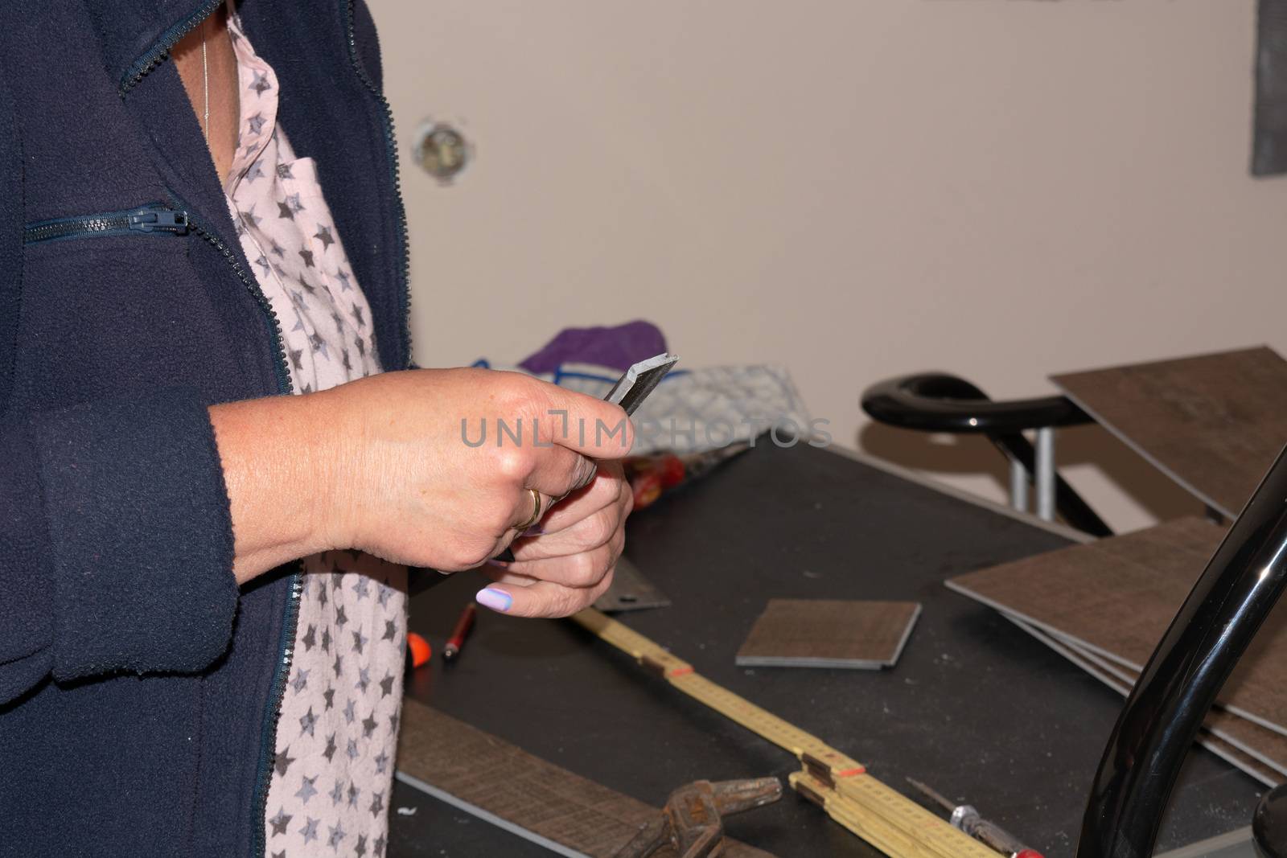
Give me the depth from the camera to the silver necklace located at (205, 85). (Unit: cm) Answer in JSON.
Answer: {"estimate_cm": 93.8}
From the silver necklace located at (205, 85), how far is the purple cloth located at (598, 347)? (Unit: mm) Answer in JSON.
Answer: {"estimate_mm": 770}
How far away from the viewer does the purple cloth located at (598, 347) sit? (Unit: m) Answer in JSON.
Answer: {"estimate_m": 1.683}
